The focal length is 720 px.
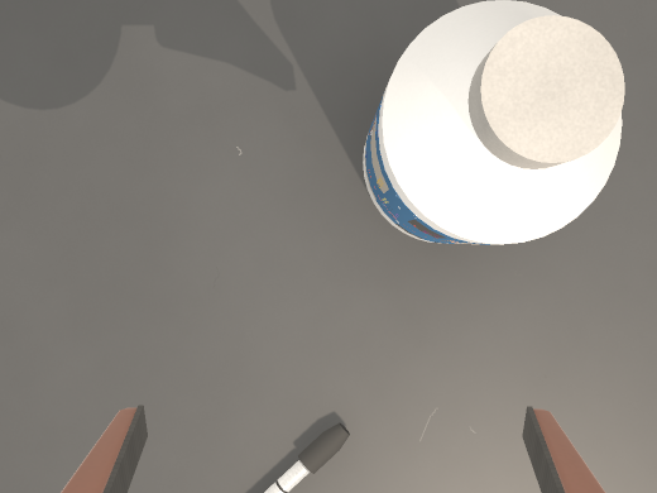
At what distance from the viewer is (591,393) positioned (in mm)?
286

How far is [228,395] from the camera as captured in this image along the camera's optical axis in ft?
0.938

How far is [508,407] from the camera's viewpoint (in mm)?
286

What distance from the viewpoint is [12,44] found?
0.933 feet

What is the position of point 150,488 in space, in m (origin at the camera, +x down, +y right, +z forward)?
(0.096, -0.070, 0.286)

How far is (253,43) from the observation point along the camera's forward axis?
285 millimetres

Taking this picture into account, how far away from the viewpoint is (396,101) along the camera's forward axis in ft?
0.610

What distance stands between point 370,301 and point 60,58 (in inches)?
5.99

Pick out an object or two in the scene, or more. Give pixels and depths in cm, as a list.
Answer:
- plug (301, 469): 27.8 cm
- bottle (495, 125): 14.8 cm

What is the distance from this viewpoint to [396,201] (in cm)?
21.7

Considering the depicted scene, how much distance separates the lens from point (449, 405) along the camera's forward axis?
0.286 meters

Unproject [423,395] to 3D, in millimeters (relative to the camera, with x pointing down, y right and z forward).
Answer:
(60, 38, 286)
